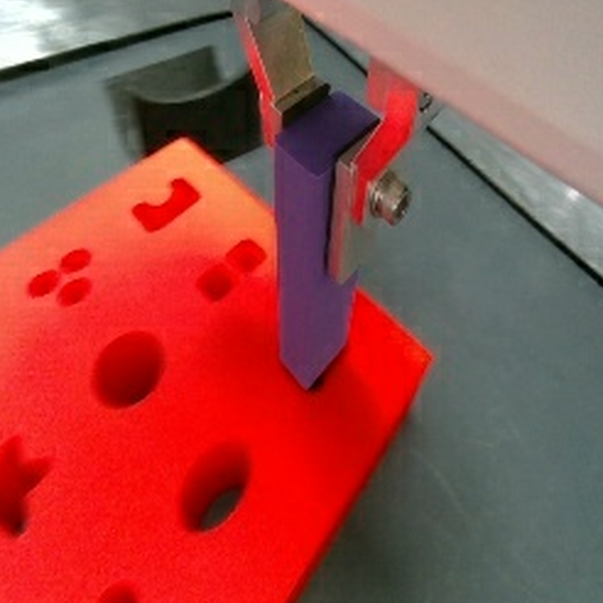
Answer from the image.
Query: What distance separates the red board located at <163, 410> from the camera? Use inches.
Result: The camera is 7.5 inches from the red board located at <163, 410>.
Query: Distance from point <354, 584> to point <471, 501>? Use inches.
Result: About 3.2 inches, straight-line.
